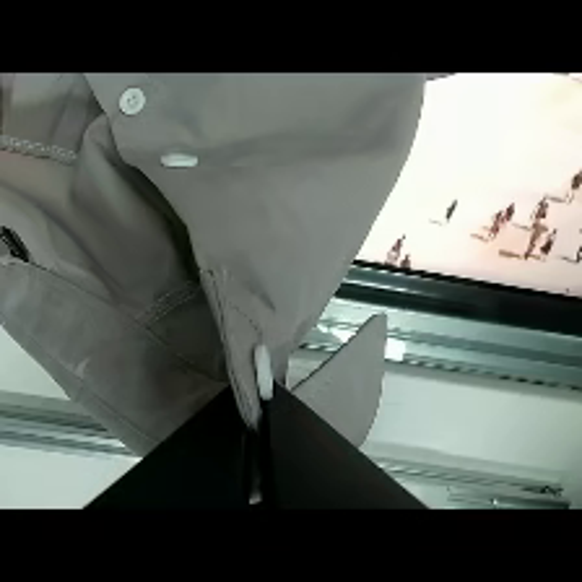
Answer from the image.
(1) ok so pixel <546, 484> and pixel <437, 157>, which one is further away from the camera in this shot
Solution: Pixel <546, 484>
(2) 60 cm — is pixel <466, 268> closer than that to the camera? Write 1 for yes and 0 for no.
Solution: 1
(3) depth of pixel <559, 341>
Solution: 38.2 cm
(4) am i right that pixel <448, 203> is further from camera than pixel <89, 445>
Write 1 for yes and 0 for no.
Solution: 0
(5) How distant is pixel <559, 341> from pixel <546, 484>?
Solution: 12.4 cm
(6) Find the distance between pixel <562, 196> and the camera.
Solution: 33.9 cm
